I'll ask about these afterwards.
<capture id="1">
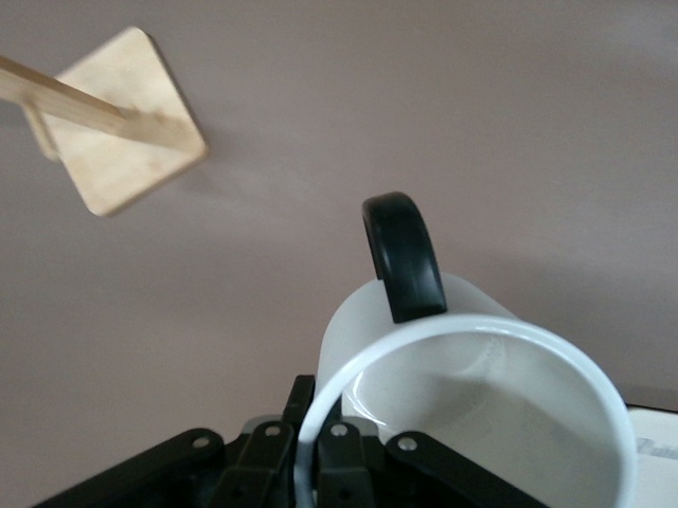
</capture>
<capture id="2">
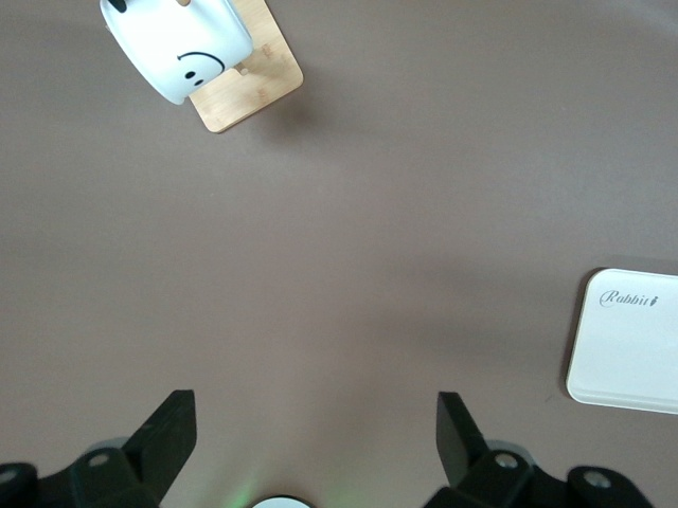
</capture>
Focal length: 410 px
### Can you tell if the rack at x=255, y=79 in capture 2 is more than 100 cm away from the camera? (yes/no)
no

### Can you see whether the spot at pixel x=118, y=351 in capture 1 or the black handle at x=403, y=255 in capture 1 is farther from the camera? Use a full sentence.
Comparing how far the spot at pixel x=118, y=351 in capture 1 and the black handle at x=403, y=255 in capture 1 are from the camera, the farther is the spot at pixel x=118, y=351 in capture 1.

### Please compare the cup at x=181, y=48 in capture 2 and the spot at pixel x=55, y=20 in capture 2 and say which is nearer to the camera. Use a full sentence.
In the depth comparison of the cup at x=181, y=48 in capture 2 and the spot at pixel x=55, y=20 in capture 2, the closer one is the cup at x=181, y=48 in capture 2.

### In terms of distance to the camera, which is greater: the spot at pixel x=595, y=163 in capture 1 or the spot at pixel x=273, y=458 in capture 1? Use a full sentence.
Ranking the spot at pixel x=595, y=163 in capture 1 and the spot at pixel x=273, y=458 in capture 1 by depth, the farther comes out as the spot at pixel x=595, y=163 in capture 1.

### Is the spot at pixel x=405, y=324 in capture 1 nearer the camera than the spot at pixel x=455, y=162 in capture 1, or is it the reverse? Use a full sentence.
Looking at the spot at pixel x=405, y=324 in capture 1 and the spot at pixel x=455, y=162 in capture 1, the camera sits closer to the spot at pixel x=405, y=324 in capture 1.

